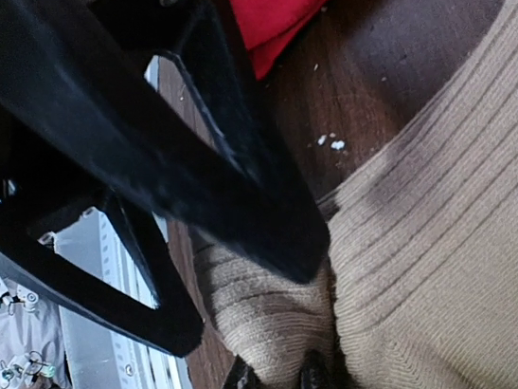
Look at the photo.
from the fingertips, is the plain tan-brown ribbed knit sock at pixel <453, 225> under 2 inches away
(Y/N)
N
